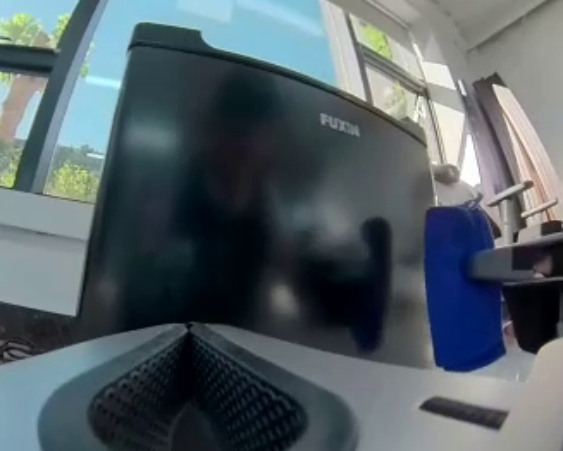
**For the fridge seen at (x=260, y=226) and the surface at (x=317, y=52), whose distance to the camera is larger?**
The surface at (x=317, y=52).

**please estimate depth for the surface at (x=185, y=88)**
0.182 metres.

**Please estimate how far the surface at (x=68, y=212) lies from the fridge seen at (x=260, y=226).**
0.572 metres.

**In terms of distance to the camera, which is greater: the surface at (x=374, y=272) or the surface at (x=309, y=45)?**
The surface at (x=309, y=45).

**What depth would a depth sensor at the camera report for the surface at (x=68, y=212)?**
0.489 metres.

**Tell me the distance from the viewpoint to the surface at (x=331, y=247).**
0.213 metres.

